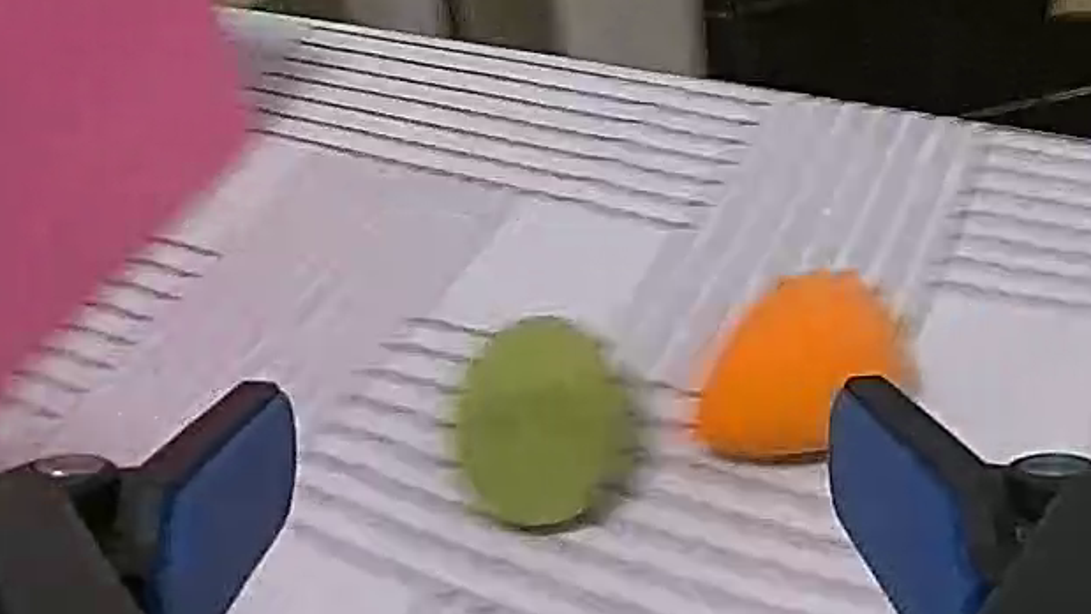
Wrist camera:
Of the green sponge at (541, 417) or the orange sponge at (776, 376), which would a left-moving sweep hit last?
the green sponge
With the camera turning leftward, would whatever is at the centre of the current view leave the shot earlier or later than the orange sponge at (776, 376)?
later
In a list sorted by increasing x-coordinate, would an object exactly at the image centre come after or before the pink box at (23, 138)?
after
